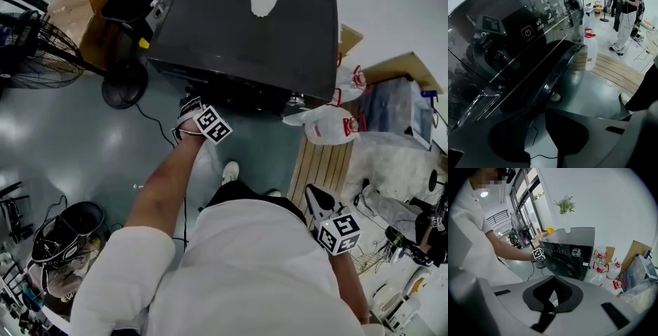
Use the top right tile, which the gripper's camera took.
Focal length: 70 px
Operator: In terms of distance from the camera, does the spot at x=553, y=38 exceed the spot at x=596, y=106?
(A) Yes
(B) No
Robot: B
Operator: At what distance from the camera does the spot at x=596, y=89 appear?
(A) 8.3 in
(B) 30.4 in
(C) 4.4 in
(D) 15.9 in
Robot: B
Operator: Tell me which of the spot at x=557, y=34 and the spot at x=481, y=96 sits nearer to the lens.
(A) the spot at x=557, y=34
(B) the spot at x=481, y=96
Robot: B
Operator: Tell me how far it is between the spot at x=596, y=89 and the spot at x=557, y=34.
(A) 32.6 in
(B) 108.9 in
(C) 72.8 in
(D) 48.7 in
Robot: A
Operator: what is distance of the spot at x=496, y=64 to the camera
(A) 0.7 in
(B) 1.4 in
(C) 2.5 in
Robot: C
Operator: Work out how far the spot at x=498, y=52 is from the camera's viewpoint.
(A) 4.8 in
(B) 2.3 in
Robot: B
